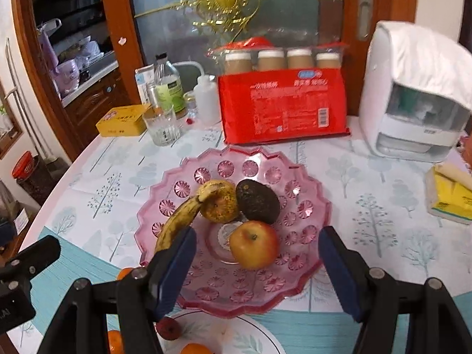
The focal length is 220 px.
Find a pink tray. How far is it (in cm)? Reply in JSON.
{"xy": [225, 290], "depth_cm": 24.4}
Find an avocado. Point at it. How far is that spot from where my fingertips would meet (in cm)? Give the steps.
Where the fingertips would meet: pixel (258, 231), depth ≈ 12.9 cm
Avocado: pixel (259, 203), depth ≈ 29.8 cm
Ahead = object depth - fingertip depth = 29.8 - 12.9 = 16.9 cm
Right of the fingertips ≈ 0.2 cm
Down from the fingertips ≈ 0.8 cm
Total distance = √(ahead² + right² + down²) = √(16.9² + 0.2² + 0.8²) = 16.9 cm
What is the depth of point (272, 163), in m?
0.367
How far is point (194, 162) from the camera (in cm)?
36.8
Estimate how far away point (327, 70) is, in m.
0.408
